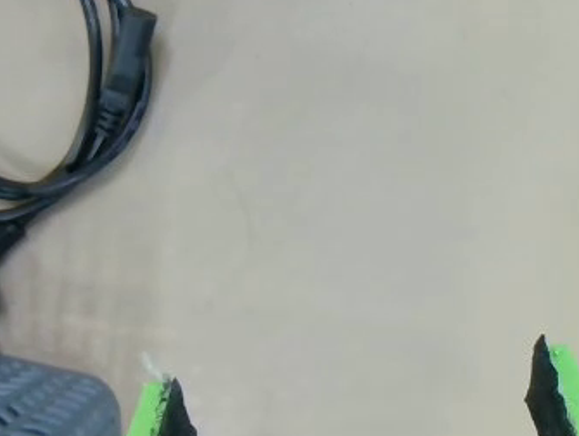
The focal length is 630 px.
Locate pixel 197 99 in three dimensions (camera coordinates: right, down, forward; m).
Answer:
(-0.045, -0.057, 0.300)

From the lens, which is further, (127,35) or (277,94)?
(277,94)

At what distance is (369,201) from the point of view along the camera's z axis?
295 millimetres

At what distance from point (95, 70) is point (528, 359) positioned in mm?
255

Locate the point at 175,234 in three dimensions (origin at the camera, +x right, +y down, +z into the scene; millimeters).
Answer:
(-56, 8, 305)

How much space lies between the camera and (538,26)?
0.282m

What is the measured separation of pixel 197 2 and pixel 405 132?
0.396 ft

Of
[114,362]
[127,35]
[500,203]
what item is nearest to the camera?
[127,35]

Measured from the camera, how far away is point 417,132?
0.291 meters

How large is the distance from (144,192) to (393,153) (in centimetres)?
12.3

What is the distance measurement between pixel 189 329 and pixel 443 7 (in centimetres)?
20.1

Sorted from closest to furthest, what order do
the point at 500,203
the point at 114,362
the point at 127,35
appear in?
1. the point at 127,35
2. the point at 500,203
3. the point at 114,362

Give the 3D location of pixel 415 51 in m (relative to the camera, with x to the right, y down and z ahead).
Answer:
(0.059, -0.080, 0.288)

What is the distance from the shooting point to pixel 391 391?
0.300 meters

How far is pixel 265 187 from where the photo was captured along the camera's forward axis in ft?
0.982

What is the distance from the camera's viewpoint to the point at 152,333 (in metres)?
0.310

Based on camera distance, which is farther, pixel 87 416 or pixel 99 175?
pixel 99 175

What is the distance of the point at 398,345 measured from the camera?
298 millimetres

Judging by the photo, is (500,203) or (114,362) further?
(114,362)

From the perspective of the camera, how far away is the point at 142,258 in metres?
0.307

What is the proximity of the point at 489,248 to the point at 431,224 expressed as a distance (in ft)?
0.103

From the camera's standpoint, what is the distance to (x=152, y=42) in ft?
0.985

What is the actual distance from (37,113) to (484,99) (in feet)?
0.744
